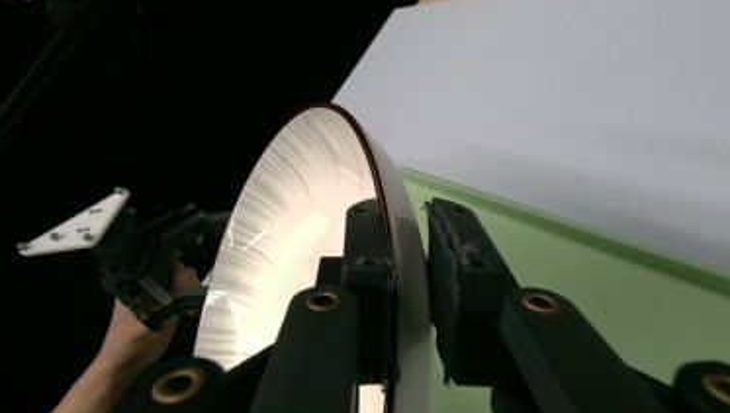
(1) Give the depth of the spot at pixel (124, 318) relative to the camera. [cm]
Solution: I'd say 40.6 cm.
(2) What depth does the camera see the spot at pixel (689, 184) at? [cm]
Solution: Estimated at 22.7 cm.
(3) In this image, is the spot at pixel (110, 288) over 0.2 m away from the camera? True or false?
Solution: true
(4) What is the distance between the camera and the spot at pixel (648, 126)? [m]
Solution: About 0.258 m.
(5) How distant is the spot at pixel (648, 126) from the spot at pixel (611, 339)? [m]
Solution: The distance is about 0.133 m.
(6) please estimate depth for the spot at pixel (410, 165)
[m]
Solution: I'd estimate 0.408 m.
